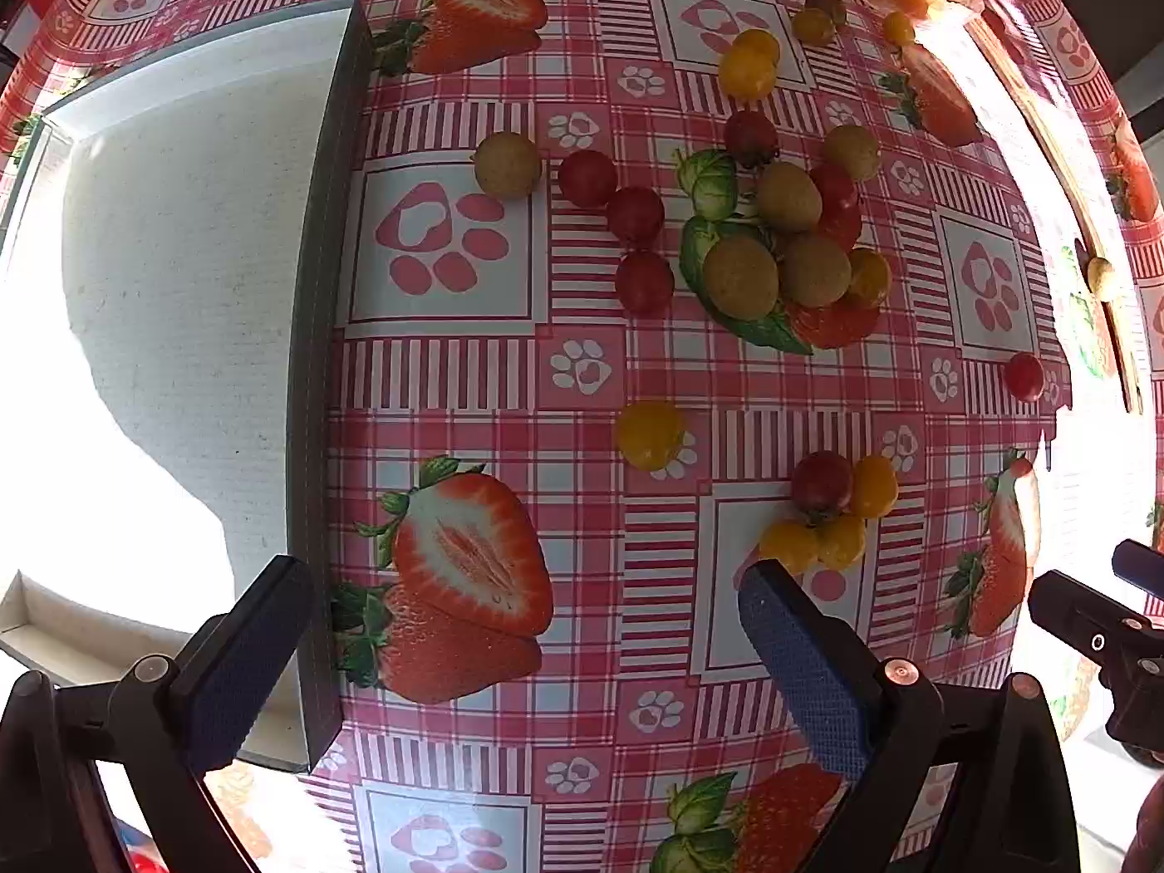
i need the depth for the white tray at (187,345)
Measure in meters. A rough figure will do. 0.17 m
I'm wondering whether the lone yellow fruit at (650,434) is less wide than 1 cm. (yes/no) No
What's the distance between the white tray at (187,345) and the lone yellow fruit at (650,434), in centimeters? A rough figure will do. 18 cm
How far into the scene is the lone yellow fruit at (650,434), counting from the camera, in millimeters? 152 mm
